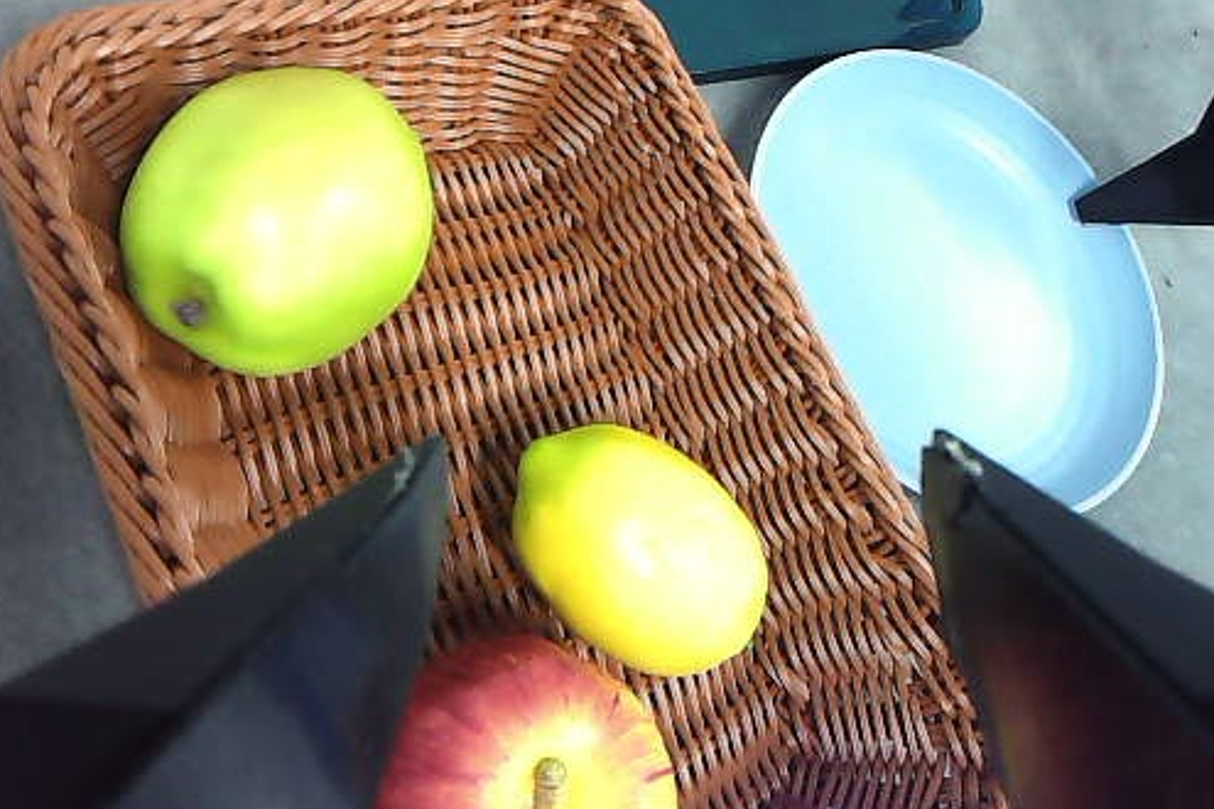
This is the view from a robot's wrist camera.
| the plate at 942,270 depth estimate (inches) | 18.7 |
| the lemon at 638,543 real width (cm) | 5.4 |
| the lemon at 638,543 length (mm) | 78 |
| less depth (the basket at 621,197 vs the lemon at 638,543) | lemon |
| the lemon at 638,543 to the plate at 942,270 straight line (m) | 0.235 |
